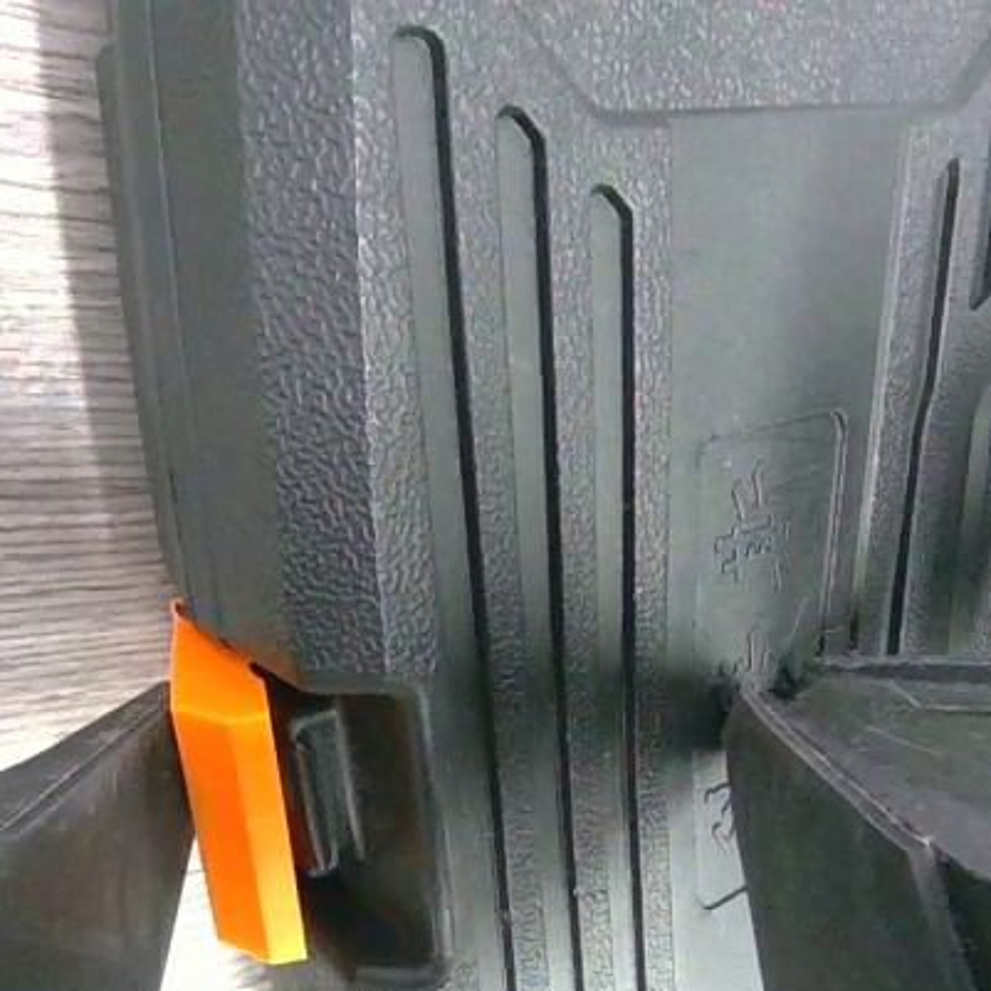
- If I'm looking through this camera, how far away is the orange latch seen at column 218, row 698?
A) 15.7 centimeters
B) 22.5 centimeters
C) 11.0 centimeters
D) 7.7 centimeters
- C)
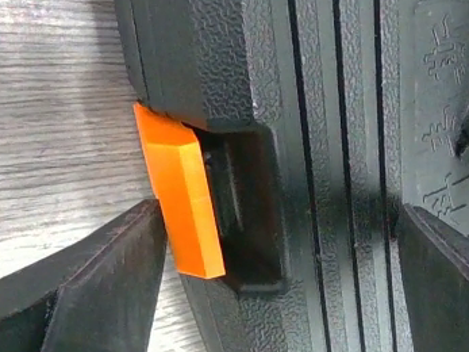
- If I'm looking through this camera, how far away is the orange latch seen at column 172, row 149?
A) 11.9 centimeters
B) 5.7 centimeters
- A)
